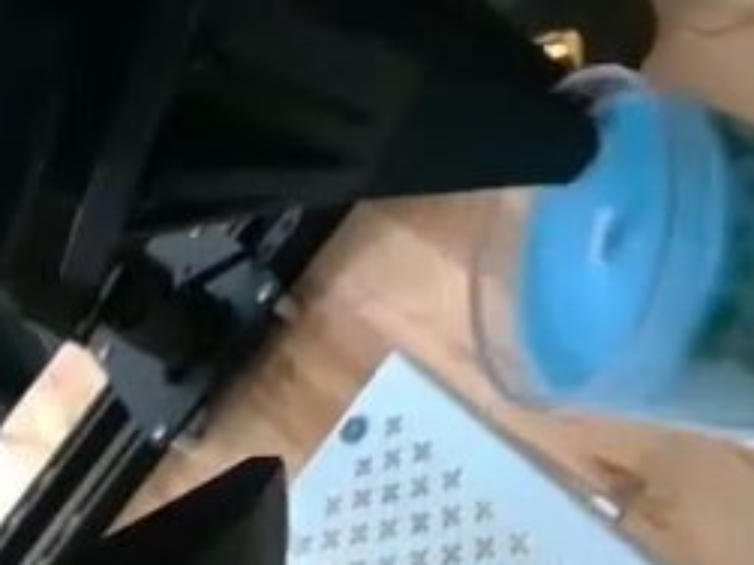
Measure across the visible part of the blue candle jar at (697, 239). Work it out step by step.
Real span ≈ 4.6 cm
Opposite edges: (623, 415), (747, 125)
Span in the image = √((747 - 623)² + (415 - 125)²) = 315 px
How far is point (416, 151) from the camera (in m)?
0.146
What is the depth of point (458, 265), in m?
0.552
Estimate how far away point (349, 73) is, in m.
0.132
